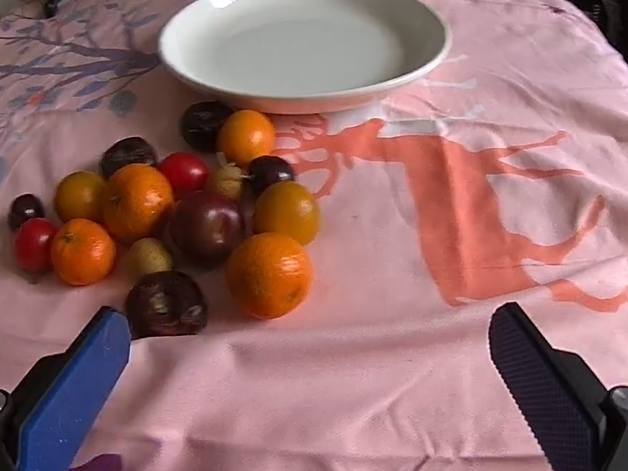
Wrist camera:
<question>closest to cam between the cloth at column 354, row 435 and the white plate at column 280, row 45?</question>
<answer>The cloth</answer>
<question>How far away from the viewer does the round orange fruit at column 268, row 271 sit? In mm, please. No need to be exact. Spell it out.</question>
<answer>One hundred eighty-seven millimetres</answer>
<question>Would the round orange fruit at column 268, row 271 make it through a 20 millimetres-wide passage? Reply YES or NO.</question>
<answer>NO</answer>
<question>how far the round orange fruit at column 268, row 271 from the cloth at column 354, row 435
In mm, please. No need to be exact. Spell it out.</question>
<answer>Eighty millimetres</answer>
